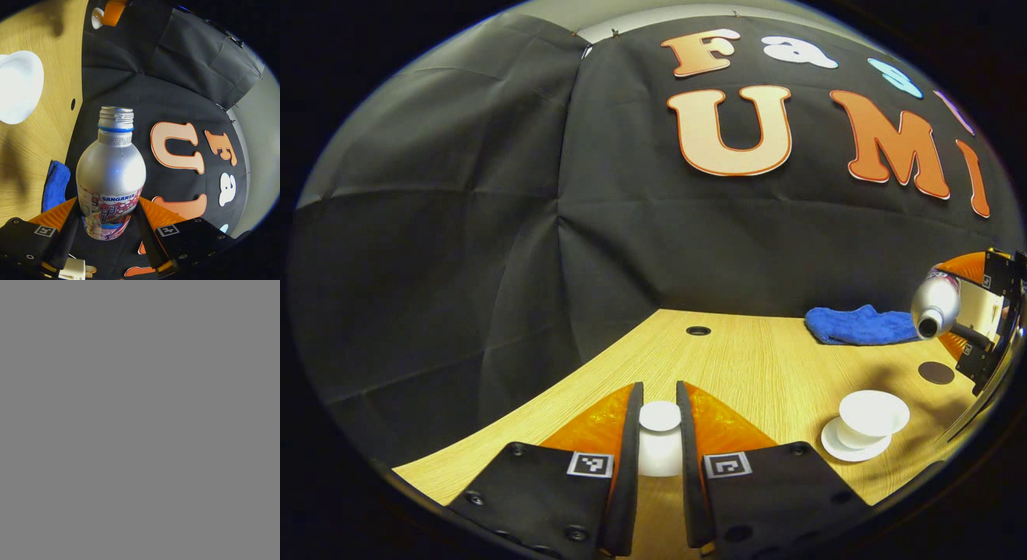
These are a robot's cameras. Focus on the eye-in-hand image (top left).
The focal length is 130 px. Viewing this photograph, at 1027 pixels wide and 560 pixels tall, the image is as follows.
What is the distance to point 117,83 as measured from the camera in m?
0.68

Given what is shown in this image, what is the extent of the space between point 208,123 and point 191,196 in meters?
0.60

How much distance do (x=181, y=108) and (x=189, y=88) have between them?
0.978ft

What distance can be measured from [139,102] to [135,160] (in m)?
0.64

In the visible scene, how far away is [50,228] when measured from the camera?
0.05 meters

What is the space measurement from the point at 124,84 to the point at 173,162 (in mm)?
567

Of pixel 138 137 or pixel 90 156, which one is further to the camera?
pixel 138 137

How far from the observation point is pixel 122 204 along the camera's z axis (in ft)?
0.29

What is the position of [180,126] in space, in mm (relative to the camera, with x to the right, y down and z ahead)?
(234, -85, 688)

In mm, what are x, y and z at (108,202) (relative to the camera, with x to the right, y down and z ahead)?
(-20, 54, 81)

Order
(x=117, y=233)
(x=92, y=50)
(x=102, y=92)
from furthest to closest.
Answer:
(x=102, y=92), (x=92, y=50), (x=117, y=233)

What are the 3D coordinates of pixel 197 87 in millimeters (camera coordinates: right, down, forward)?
(511, -475, 867)

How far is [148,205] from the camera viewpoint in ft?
0.36

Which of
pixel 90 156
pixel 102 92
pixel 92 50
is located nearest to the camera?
pixel 90 156

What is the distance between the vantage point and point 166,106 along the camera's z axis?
2.385ft

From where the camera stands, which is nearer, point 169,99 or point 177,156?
point 177,156

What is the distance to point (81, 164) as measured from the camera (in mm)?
83

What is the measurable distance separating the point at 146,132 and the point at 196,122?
0.39m

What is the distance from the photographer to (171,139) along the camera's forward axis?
626 millimetres

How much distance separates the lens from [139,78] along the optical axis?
2.352 feet

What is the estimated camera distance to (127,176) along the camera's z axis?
0.08 meters

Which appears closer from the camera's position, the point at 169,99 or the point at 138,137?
the point at 138,137

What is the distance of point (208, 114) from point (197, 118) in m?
0.19
